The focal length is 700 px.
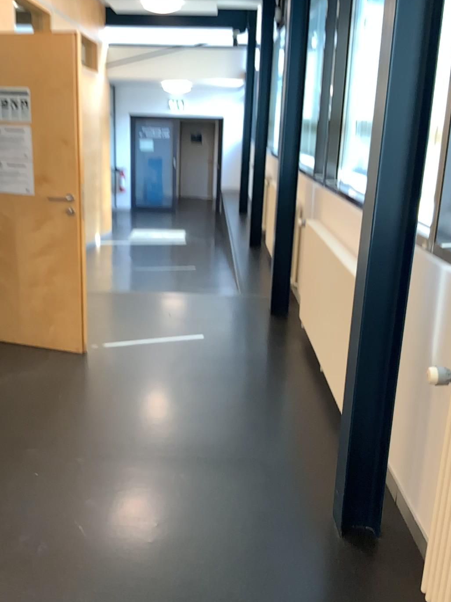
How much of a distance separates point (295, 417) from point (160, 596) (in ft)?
5.43

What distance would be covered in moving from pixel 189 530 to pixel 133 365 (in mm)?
1902

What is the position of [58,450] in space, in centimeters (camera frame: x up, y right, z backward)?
(-72, -80, -331)

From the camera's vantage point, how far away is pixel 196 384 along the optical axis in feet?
13.8

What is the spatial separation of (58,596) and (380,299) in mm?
1508

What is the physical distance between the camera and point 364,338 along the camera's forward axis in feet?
8.47

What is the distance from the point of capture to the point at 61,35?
4335mm

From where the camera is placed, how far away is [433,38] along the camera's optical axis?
2.44 m

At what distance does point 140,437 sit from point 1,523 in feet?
3.10

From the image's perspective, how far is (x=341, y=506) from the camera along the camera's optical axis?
2.77 m

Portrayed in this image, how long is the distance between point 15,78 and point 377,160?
2.84m

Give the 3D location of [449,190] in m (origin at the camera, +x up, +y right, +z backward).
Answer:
(0.42, 0.86, -2.77)

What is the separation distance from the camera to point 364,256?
99.4 inches

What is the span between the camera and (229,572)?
8.12ft

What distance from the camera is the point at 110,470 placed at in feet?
10.3

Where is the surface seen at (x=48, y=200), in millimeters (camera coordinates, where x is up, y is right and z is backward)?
(654, -1153, -4554)

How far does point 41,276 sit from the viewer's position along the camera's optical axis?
185 inches
